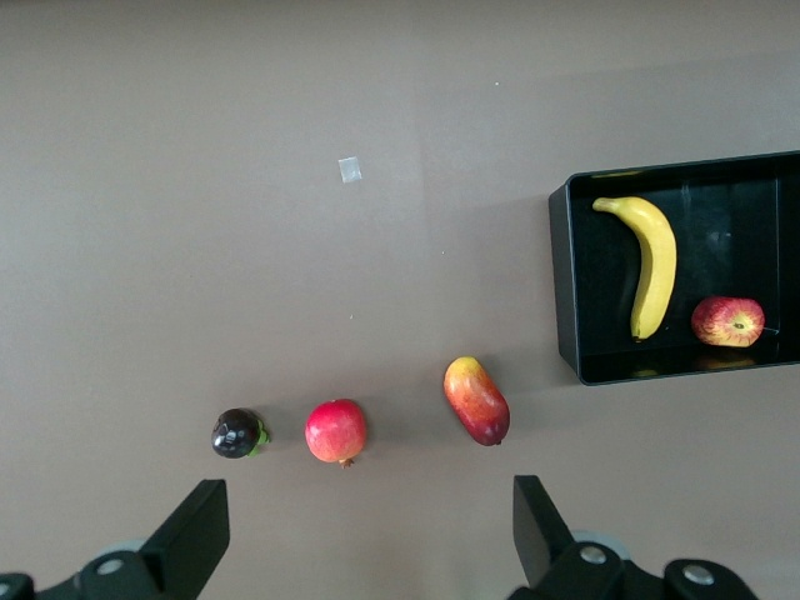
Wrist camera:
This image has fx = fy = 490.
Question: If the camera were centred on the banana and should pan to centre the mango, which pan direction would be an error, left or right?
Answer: Right

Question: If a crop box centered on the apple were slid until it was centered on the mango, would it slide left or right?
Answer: Left

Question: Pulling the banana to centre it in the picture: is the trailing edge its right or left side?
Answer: Right

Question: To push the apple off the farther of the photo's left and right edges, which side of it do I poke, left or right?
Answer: Right

